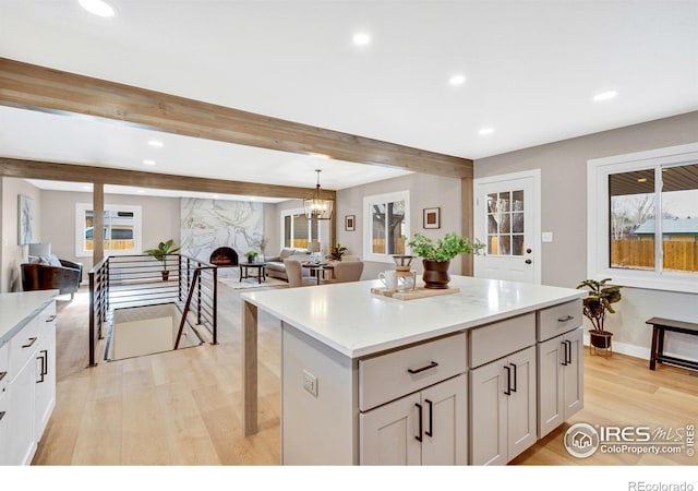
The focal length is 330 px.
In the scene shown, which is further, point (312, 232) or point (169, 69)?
point (312, 232)

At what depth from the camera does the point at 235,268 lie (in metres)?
10.5

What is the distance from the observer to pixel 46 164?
16.6 ft

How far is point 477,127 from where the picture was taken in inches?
137

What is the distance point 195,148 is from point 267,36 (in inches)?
115

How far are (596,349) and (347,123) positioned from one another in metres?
3.51

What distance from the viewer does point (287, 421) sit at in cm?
155

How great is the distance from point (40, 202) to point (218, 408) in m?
8.75

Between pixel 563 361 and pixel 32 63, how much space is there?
3875 mm

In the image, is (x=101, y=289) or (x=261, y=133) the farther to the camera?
(x=101, y=289)

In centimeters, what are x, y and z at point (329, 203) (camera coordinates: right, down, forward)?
(-36, -79, 626)

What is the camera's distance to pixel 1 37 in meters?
1.94

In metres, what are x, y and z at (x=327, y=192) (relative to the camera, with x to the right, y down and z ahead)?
(-0.51, -1.28, 8.00)

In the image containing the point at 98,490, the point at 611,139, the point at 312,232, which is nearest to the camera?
the point at 98,490

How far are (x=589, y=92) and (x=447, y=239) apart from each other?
184 centimetres

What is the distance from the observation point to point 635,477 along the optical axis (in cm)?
48

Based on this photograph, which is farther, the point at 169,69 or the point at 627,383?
the point at 627,383

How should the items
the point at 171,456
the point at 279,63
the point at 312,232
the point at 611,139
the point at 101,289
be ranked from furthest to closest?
1. the point at 312,232
2. the point at 101,289
3. the point at 611,139
4. the point at 279,63
5. the point at 171,456

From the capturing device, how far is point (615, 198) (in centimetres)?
354

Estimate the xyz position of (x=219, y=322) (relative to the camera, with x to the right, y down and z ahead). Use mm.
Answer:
(-1795, 1068, 4605)

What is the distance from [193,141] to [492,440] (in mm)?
4226

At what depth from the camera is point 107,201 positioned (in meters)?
8.55

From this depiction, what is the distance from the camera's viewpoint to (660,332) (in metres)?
3.08
